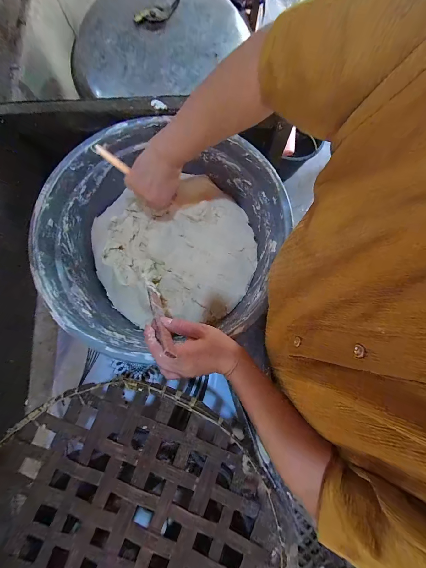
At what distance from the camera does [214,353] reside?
310 mm

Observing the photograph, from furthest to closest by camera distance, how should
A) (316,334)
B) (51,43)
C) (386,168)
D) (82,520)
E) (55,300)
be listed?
(51,43) > (55,300) > (82,520) > (316,334) > (386,168)

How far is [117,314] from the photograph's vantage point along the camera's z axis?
0.493m

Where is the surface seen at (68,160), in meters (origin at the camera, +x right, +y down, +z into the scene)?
(-0.248, -0.213, 0.413)

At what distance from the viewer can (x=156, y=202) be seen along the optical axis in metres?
0.400

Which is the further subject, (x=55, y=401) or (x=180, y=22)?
(x=180, y=22)

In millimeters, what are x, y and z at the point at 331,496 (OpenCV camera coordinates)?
(114, 205, 232)

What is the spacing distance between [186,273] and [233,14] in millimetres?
649

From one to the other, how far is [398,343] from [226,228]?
363mm

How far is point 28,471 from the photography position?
28.9 centimetres

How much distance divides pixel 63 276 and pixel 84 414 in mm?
231

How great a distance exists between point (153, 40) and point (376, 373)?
29.98 inches

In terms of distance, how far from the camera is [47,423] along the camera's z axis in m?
0.299

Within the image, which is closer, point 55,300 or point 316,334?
point 316,334

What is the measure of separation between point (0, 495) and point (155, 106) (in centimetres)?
58.7

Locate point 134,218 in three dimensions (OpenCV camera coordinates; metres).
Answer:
(-0.162, -0.136, 0.498)

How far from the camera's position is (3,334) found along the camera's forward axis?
0.458 meters

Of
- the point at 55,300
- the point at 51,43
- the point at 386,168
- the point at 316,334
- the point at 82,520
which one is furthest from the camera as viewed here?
the point at 51,43

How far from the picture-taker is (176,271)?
1.537 ft

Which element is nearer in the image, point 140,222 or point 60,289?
point 60,289

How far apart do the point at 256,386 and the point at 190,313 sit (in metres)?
0.203

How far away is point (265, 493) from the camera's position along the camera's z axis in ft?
0.943

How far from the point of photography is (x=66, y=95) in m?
0.757
